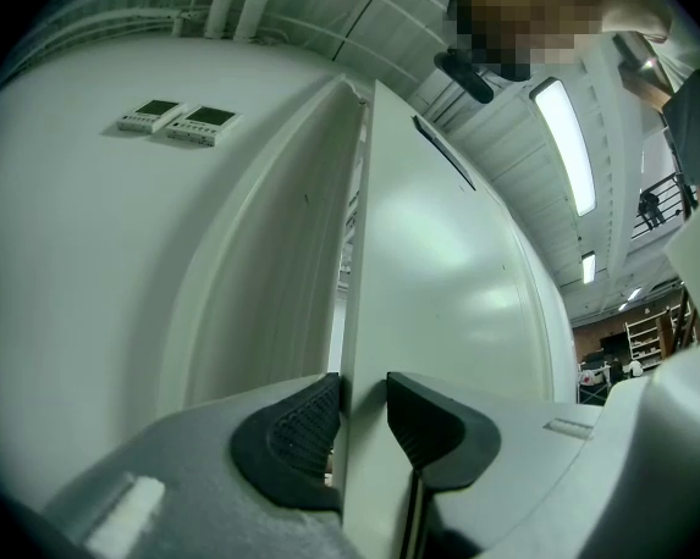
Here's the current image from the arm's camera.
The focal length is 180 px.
larger camera distance the surface at (474, 187) or the surface at (328, 410): The surface at (474, 187).
distance from camera to the surface at (222, 364): 111 mm.
depth at the surface at (273, 137): 204 mm.
the surface at (451, 372) depth from viewpoint: 129 mm.
the surface at (273, 137)–the surface at (328, 410) distance: 300 mm.
the surface at (254, 281) depth from viewpoint: 143 mm.
depth at the surface at (374, 173): 156 mm.
